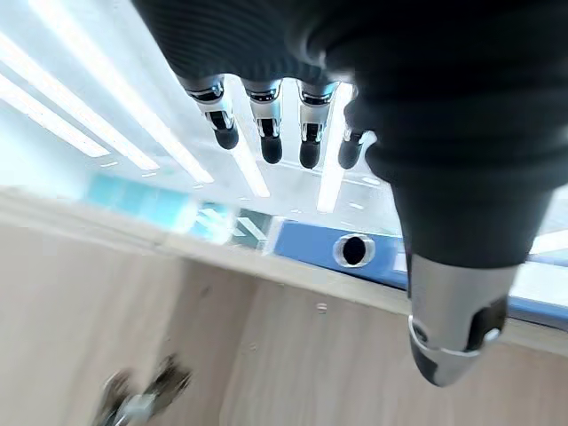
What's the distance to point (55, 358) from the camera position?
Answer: Roughly 0.157 m from the viewpoint.
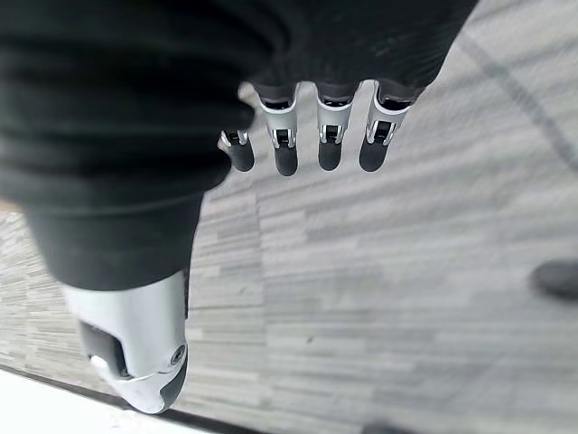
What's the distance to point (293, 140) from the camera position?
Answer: Roughly 0.152 m from the viewpoint.
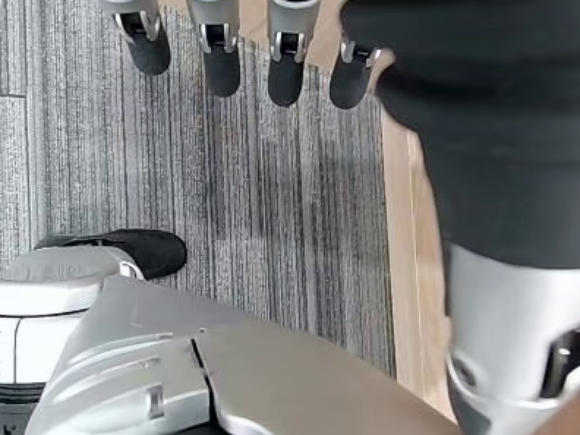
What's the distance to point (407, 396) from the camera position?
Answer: Roughly 0.122 m from the viewpoint.
